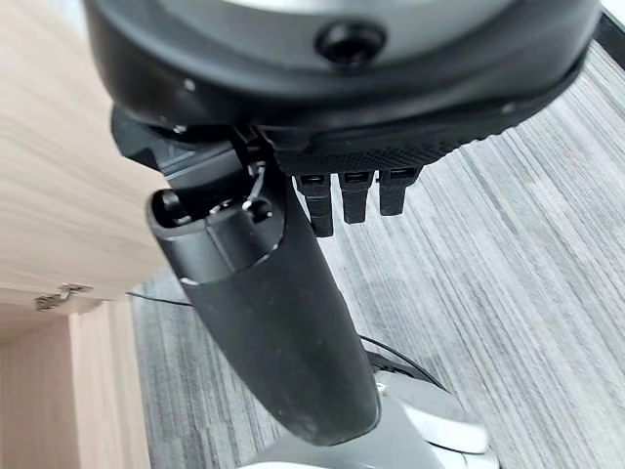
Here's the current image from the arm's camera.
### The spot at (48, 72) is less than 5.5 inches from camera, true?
nope

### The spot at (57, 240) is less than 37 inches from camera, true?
yep

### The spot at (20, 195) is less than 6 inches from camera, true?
nope

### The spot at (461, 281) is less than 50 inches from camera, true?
yep

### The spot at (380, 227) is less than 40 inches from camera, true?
yep

